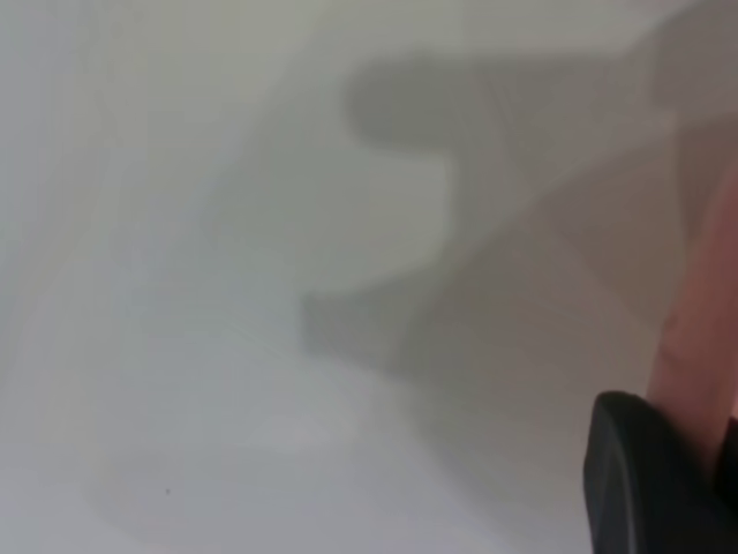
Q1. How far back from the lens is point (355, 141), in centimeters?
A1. 24.4 cm

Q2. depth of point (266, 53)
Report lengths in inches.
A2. 9.5 in

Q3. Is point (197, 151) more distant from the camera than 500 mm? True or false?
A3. false

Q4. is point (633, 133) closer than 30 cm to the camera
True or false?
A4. true

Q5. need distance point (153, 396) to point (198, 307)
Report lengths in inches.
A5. 1.6 in

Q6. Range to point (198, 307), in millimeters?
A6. 265 mm

